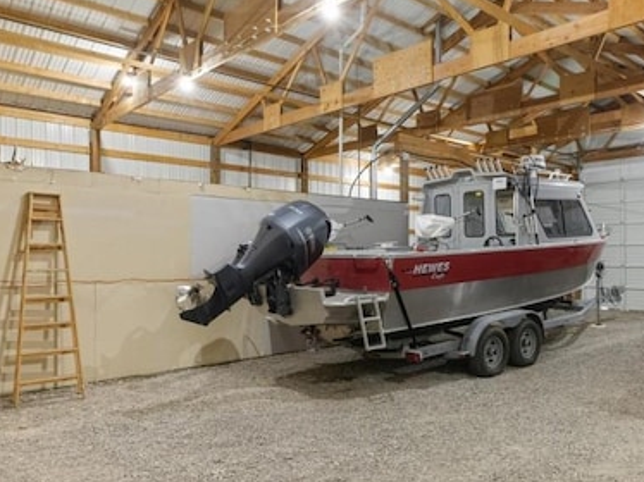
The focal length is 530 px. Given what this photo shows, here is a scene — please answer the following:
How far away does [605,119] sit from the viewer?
30.8 ft

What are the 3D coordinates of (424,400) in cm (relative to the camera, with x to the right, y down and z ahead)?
(100, 154, 501)

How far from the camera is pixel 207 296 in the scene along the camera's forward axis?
5.48m

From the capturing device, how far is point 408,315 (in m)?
5.41

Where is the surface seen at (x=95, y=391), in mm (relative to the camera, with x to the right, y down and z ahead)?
(-2333, 1601, 6057)

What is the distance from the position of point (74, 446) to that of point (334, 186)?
10631mm

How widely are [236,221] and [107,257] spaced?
1.71m

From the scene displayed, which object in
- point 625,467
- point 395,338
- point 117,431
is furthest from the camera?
point 395,338

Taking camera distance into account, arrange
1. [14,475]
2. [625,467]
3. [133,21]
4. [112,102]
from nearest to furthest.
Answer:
1. [625,467]
2. [14,475]
3. [133,21]
4. [112,102]

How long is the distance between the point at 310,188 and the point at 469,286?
8.54 metres

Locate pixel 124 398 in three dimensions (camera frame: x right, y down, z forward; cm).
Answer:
(-193, 159, 571)

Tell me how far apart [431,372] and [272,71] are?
6.63 metres

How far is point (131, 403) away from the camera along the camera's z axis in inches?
216

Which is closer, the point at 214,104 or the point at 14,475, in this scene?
the point at 14,475

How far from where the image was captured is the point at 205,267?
290 inches

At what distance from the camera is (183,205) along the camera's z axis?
7191 millimetres

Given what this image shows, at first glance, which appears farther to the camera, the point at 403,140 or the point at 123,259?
the point at 403,140

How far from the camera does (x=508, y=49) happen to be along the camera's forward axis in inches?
241

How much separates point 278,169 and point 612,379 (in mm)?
9532

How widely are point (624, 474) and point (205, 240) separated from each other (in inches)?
223

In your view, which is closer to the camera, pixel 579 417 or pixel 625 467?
pixel 625 467

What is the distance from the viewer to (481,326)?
5673mm

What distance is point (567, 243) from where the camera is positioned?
667 cm
